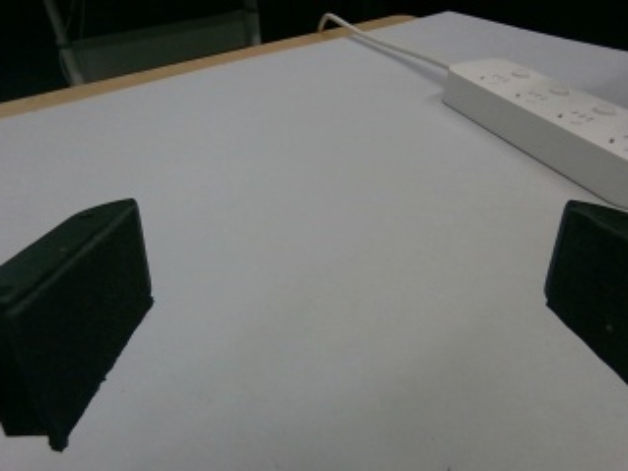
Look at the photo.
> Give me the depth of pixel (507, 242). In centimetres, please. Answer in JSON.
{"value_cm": 25.0}
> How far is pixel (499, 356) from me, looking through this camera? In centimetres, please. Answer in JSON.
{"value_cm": 19.0}
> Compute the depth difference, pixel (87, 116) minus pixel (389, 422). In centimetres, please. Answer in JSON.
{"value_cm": 24.1}
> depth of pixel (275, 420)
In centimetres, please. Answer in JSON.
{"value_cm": 16.9}
